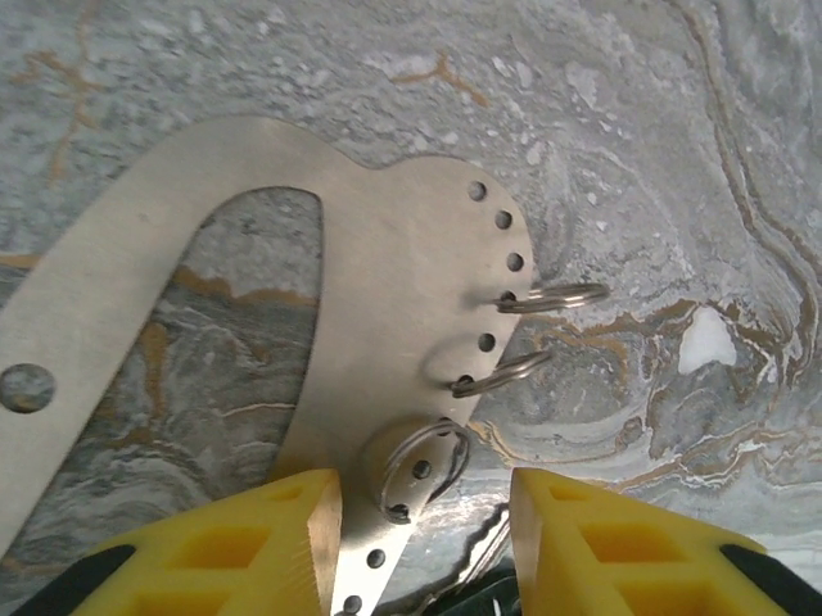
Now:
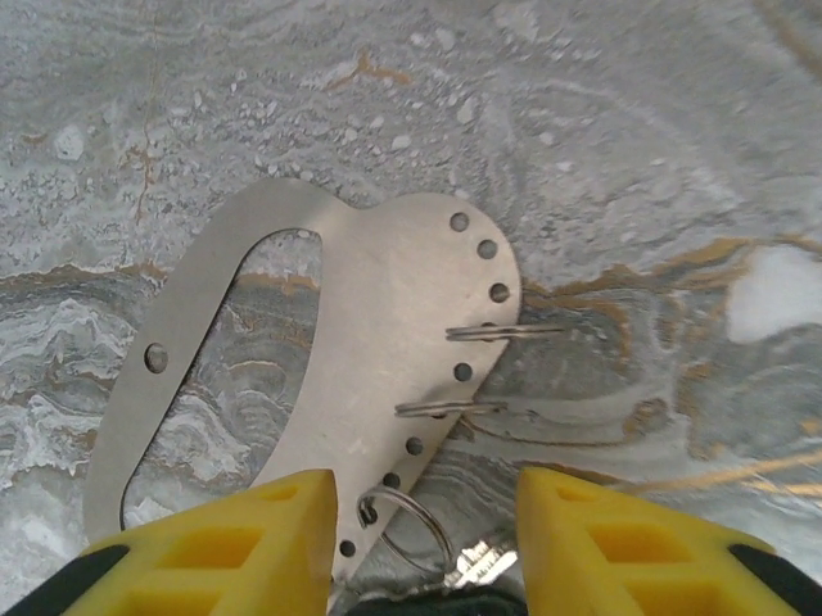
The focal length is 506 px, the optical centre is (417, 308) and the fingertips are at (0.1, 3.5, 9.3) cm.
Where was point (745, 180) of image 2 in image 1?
[698, 259]
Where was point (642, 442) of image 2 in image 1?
[625, 451]
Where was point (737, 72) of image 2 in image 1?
[702, 181]
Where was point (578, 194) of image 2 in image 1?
[608, 251]
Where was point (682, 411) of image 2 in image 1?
[649, 425]
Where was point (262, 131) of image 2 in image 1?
[304, 104]
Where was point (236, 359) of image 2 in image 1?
[237, 403]
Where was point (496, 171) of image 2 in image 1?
[552, 217]
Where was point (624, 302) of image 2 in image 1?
[627, 342]
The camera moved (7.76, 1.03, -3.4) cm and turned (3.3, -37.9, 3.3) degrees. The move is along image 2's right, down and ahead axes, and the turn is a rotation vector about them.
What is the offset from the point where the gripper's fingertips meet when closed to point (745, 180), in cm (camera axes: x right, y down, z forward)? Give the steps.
In image 1: (698, 259)
Lens distortion: small
With the camera's turn undone = (698, 259) rotated by (-3.3, 37.9, -3.3) degrees = (1585, 195)
Parallax in x = 1585 − 745 = 840 px
Pixels from centre = 1585 − 417 = 1168 px
Depth = (focal length × move right − pixels from centre × move ahead) ÷ parallax = (506 × 7.76 − 1168 × (-3.4)) ÷ 840 = (3926.56 − (-3971.2)) ÷ 840 = 7897.76 ÷ 840 = 9.4 cm
Right of the camera = (x − centre x) × depth ÷ focal length = (745 − 417) × 9.4 ÷ 506 = 6.1 cm
Down from the camera = (y − centre y) × depth ÷ focal length = (180 − 308) × 9.4 ÷ 506 = -2.4 cm
From the fingertips = (right, down, depth) − fingertips = (6.1, -2.4, 9.4) − (0.1, 3.5, 9.3) = (6.0, -5.9, 0.1) cm
Between the fingers? no
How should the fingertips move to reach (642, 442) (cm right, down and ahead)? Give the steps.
In image 1: (625, 451)
Lens distortion: small
With the camera's turn undone = (625, 451) rotated by (-3.3, 37.9, -3.3) degrees = (1348, 590)
Parallax in x = 1348 − 642 = 706 px
Pixels from centre = 1348 − 417 = 931 px
Depth = (focal length × move right − pixels from centre × move ahead) ÷ parallax = (506 × 7.76 − 931 × (-3.4)) ÷ 706 = (3926.56 − (-3165.4)) ÷ 706 = 7091.96 ÷ 706 = 10.0 cm
Right of the camera = (x − centre x) × depth ÷ focal length = (642 − 417) × 10.0 ÷ 506 = 4.4 cm
Down from the camera = (y − centre y) × depth ÷ focal length = (442 − 308) × 10.0 ÷ 506 = 2.6 cm
From the fingertips = (right, down, depth) − fingertips = (4.4, 2.6, 10.0) − (0.1, 3.5, 9.3) = (4.3, -0.9, 0.7) cm
Between the fingers? maybe
